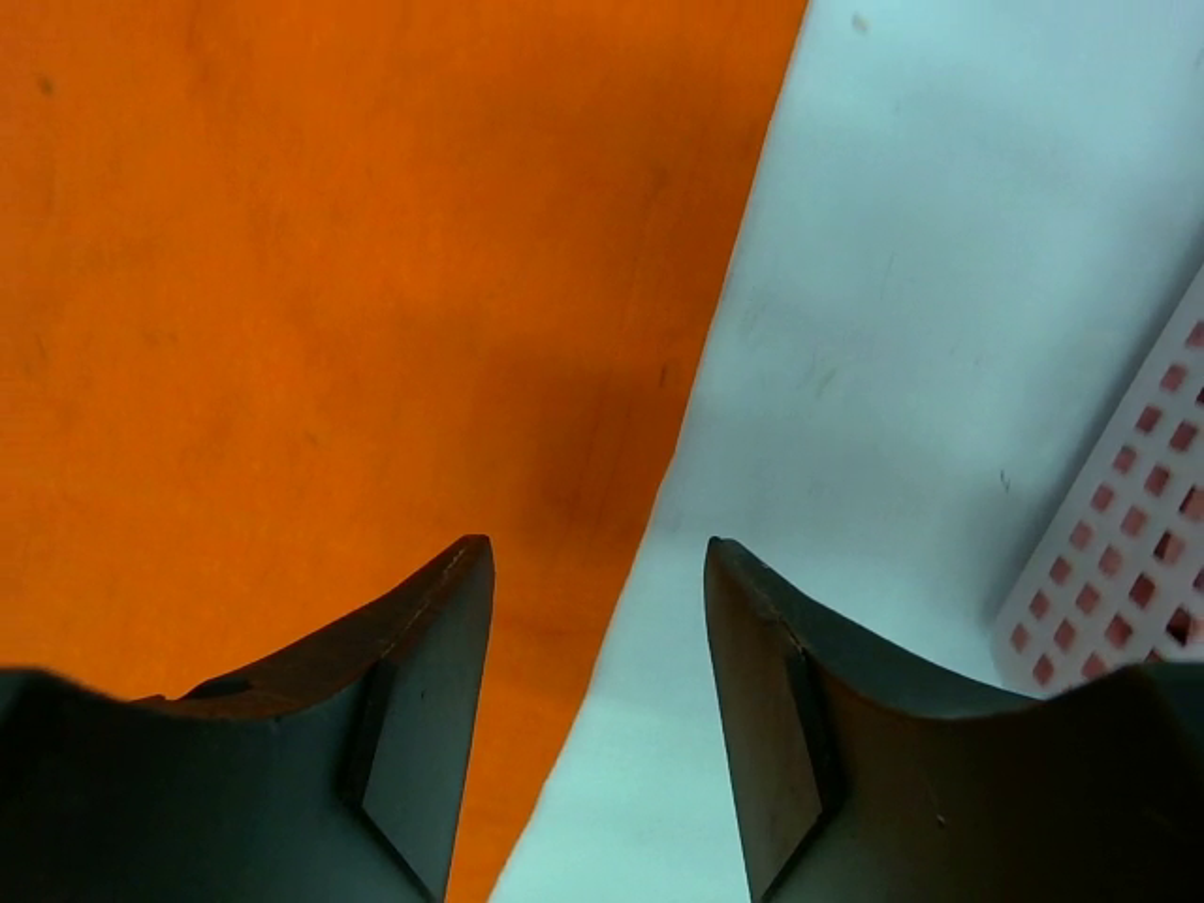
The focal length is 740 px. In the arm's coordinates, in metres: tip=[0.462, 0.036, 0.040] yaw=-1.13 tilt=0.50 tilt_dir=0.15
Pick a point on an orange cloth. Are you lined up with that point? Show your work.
Orange cloth: pixel (362, 271)
Where the gripper would land: (576, 482)
Gap right in the image ≈ -0.044 m
Gap up in the image ≈ 0.053 m
Image right, in the arm's axes = (cos(yaw), sin(yaw)) = (cos(-1.13), sin(-1.13)) = (0.427, -0.904)
Image up, in the arm's axes = (-sin(yaw), cos(yaw)) = (0.904, 0.427)
Move = gap right × image right + gap up × image up = -0.044 × (0.427, -0.904) + 0.053 × (0.904, 0.427) = (0.029, 0.062) m
New position = tip + move = (0.462, 0.036) + (0.029, 0.062) = (0.491, 0.098) m
Length of the move = √(0.029² + 0.062²) = 0.068 m
Lined up (within 0.02 m)? 0.068 ≥ 0.02, so no
